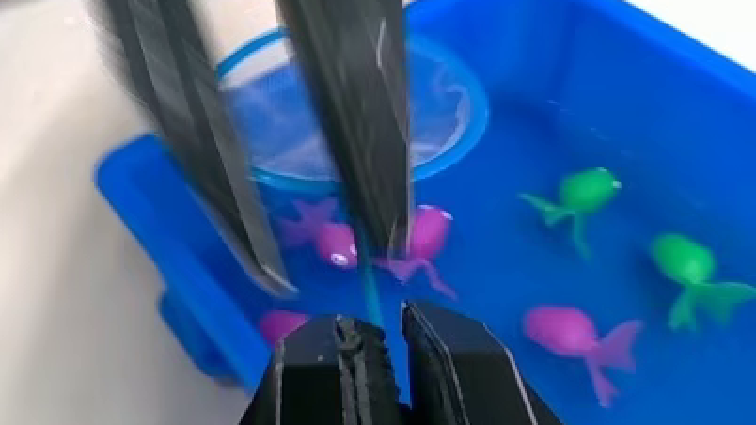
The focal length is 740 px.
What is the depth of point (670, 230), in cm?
26.1
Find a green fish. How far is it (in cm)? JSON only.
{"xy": [583, 192], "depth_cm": 26.8}
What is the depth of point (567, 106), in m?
0.284
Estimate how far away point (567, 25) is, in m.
0.266
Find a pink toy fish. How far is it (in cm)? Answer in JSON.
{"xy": [563, 330], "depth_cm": 23.5}
